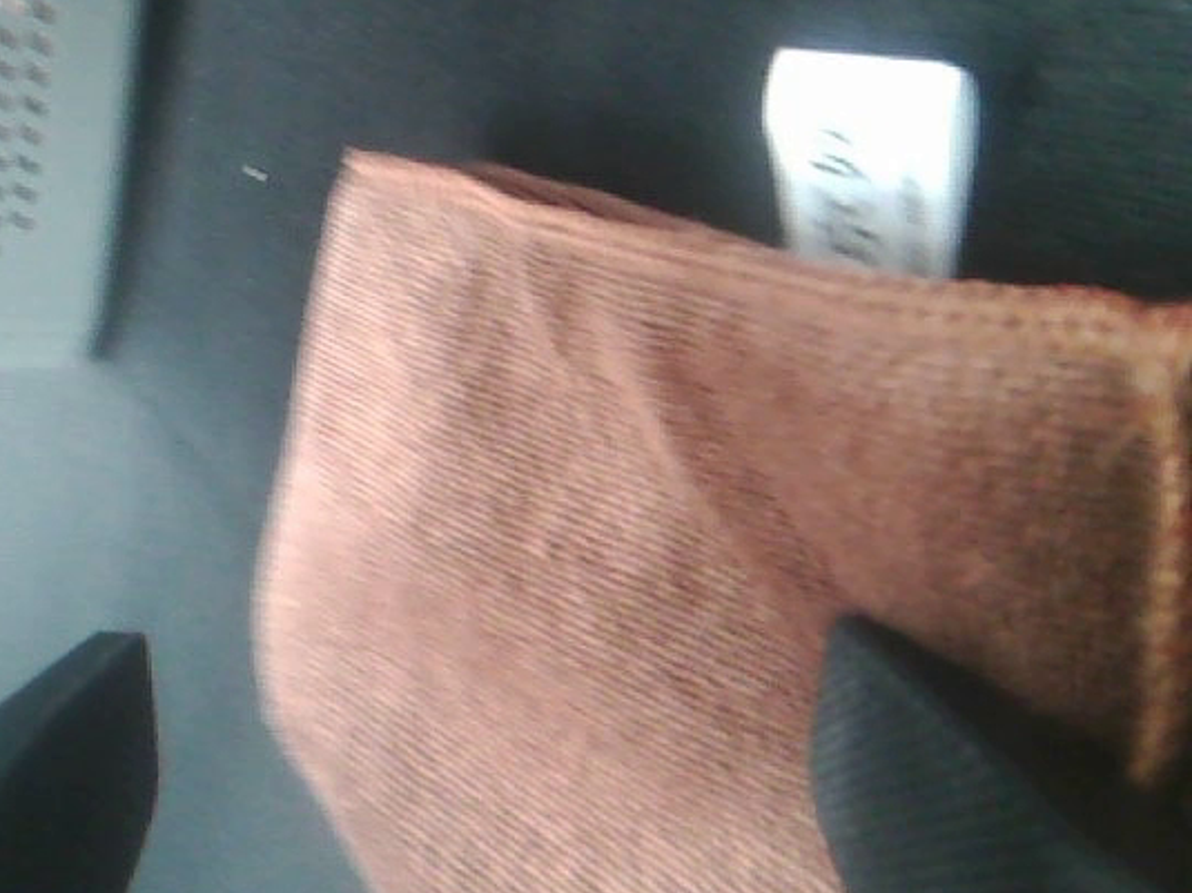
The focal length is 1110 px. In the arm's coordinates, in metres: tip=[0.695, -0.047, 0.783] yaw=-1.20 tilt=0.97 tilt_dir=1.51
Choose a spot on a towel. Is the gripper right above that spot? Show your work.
Towel: pixel (636, 593)
Going straight down, the gripper lands at: (668, 668)
Offset right in the image ≈ -0.005 m
Offset up in the image ≈ 0.008 m
Image right, in the arm's axes = (cos(yaw), sin(yaw)) = (cos(-1.20), sin(-1.20)) = (0.362, -0.932)
Image up, in the arm's axes = (-sin(yaw), cos(yaw)) = (0.932, 0.362)
Move = offset right * image right + offset up * image up = -0.005 * (0.362, -0.932) + 0.008 * (0.932, 0.362) = (0.006, 0.008) m
Target = tip + move = (0.695, -0.047) + (0.006, 0.008) = (0.701, -0.039) m
Distance to move = sqrt(0.006^2 + 0.008^2) = 0.010 m
Lined up (within 0.02 m)? 0.010 < 0.02, so yes
